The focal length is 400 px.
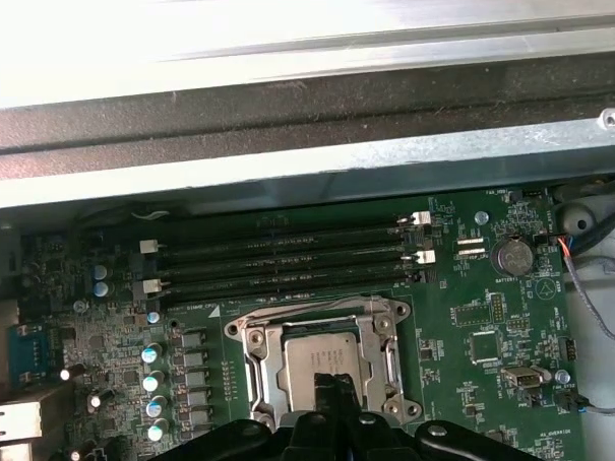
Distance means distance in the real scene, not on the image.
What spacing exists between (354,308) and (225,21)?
188 millimetres

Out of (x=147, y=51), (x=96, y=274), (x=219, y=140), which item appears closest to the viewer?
(x=219, y=140)

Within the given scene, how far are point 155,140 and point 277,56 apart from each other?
19.1cm

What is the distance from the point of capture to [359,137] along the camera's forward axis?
3.05 inches

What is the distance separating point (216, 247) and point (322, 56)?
0.434ft

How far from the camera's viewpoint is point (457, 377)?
224 millimetres

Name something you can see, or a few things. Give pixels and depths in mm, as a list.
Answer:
- coin battery (513, 255): 222 mm
- cpu (319, 357): 214 mm
- cover (274, 374): 214 mm

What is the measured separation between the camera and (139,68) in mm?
241

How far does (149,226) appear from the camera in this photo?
223 millimetres

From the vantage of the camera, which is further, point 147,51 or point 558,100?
point 147,51

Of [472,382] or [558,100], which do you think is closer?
[558,100]

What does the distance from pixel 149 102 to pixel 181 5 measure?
0.687 feet

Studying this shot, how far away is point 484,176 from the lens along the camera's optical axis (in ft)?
0.63

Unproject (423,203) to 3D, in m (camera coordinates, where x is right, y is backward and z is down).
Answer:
(0.066, -0.228, -0.015)

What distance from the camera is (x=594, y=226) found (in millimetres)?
241

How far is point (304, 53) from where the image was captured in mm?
245

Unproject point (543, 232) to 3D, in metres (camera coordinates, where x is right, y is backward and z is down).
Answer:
(0.136, -0.228, 0.001)

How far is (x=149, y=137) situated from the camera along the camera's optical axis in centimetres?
7.6
